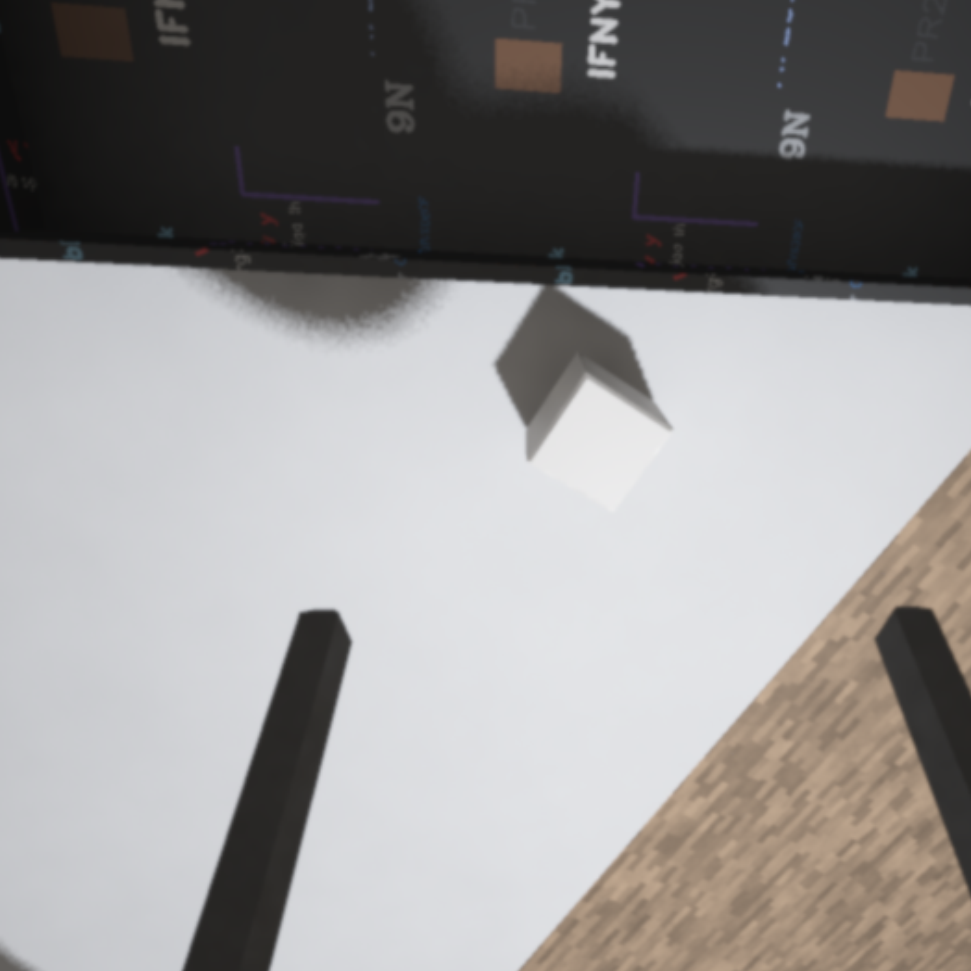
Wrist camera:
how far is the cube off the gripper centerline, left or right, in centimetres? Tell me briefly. 0.2 cm to the left.
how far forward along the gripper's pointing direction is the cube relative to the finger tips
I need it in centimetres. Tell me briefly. 5.6 cm along the approach axis.
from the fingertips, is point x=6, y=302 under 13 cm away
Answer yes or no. no
